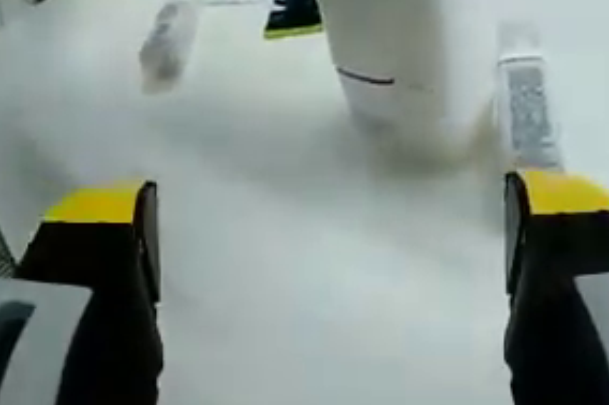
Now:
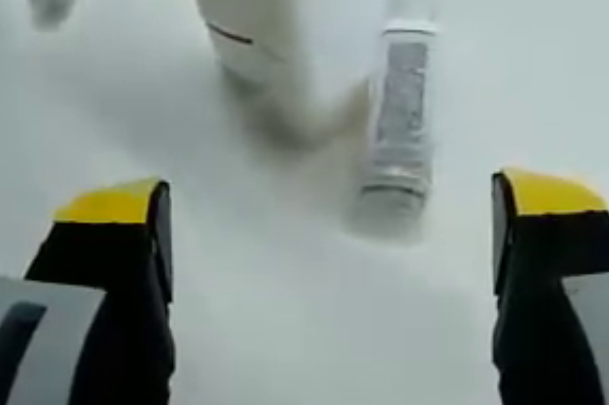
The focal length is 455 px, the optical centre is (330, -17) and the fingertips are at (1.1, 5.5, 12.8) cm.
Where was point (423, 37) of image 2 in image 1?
[534, 62]
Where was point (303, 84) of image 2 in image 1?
[444, 115]
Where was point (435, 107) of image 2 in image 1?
[551, 123]
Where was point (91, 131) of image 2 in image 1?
[217, 179]
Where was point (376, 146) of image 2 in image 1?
[513, 157]
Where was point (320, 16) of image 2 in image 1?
[460, 49]
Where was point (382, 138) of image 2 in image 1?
[518, 148]
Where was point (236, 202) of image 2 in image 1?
[380, 228]
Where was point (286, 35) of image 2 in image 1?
[431, 72]
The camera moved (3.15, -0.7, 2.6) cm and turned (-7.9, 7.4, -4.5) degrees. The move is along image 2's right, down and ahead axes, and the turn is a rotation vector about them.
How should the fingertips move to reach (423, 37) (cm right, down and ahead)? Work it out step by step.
Match in image 1: (534, 62)
Lens distortion: too large to triangulate
Depth ≈ 20.6 cm
Right of the camera = (x - centre x) · depth / focal length = (423 - 330) · 20.6 / 455 = 4.2 cm
Down from the camera = (y - centre y) · depth / focal length = (37 - (-17)) · 20.6 / 455 = 2.4 cm
From the fingertips = (right, down, depth) - fingertips = (4.2, 2.4, 20.6) - (1.1, 5.5, 12.8) = (3.1, -3.1, 7.8) cm
Would closing now pinch that exact spot? no
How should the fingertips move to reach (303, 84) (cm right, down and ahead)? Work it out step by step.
Match in image 1: (444, 115)
Lens distortion: too large to triangulate
Depth ≈ 17.3 cm
Right of the camera = (x - centre x) · depth / focal length = (303 - 330) · 17.3 / 455 = -1.0 cm
Down from the camera = (y - centre y) · depth / focal length = (84 - (-17)) · 17.3 / 455 = 3.8 cm
From the fingertips = (right, down, depth) - fingertips = (-1.0, 3.8, 17.3) - (1.1, 5.5, 12.8) = (-2.1, -1.7, 4.5) cm
Would closing now pinch that exact spot? no
